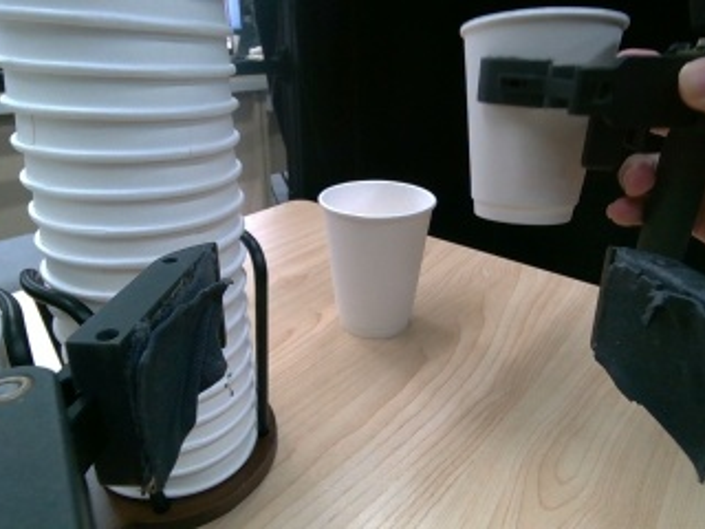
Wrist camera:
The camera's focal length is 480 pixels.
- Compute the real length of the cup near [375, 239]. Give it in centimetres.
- 12.7 cm
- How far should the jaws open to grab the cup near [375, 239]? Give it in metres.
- 0.068 m
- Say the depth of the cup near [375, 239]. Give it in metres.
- 0.338 m
